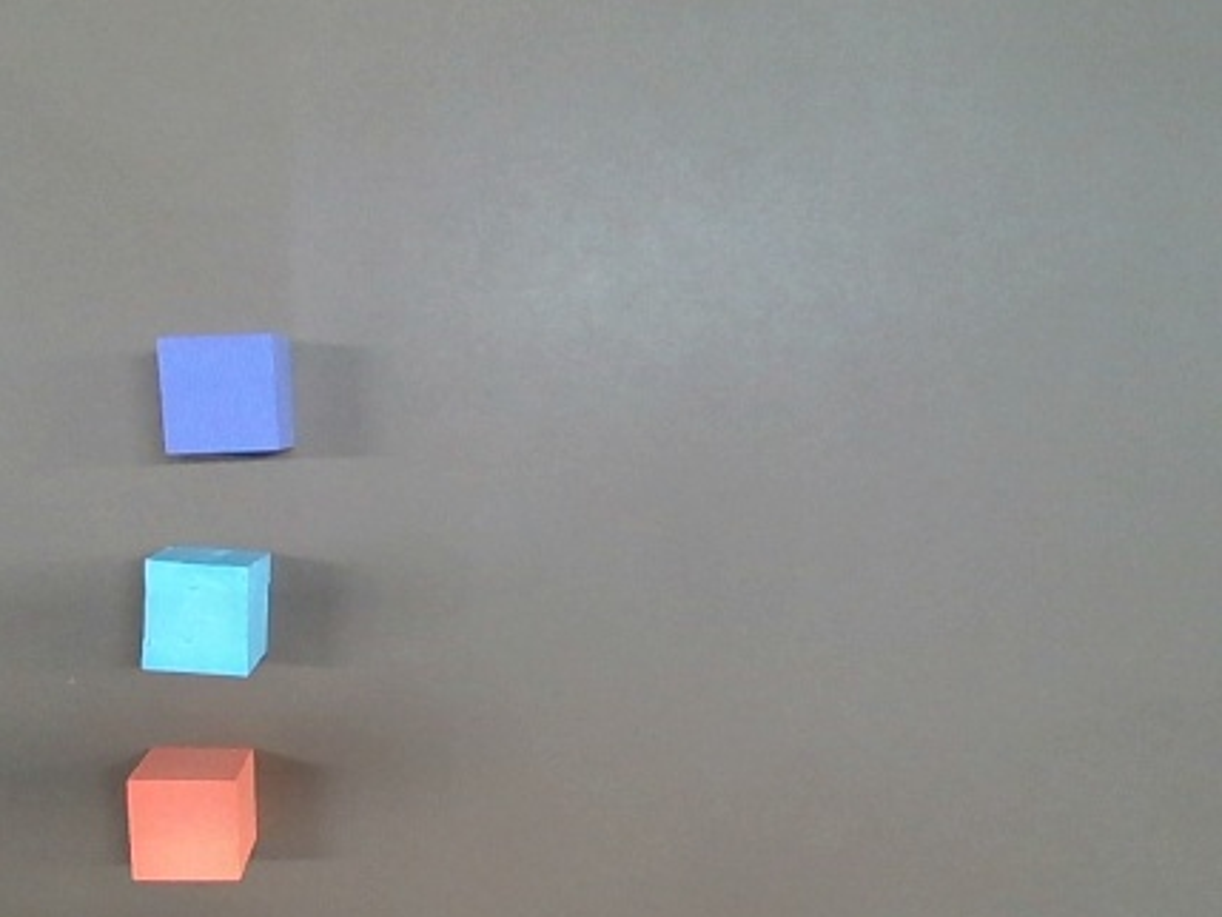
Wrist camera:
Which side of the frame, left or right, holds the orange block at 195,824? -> left
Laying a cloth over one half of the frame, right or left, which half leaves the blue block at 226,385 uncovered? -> right
